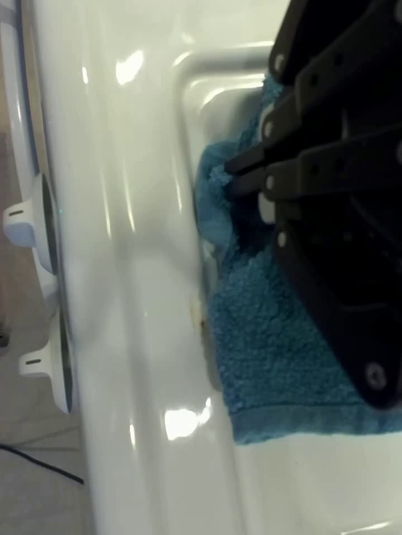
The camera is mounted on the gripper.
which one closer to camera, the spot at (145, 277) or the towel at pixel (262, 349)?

the towel at pixel (262, 349)

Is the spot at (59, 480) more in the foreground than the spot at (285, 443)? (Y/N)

N

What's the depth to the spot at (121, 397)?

155mm

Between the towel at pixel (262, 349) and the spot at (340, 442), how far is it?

79mm

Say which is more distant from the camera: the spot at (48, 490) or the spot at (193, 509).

the spot at (48, 490)

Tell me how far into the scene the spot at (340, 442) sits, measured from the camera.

184mm

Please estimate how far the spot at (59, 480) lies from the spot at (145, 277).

1077mm

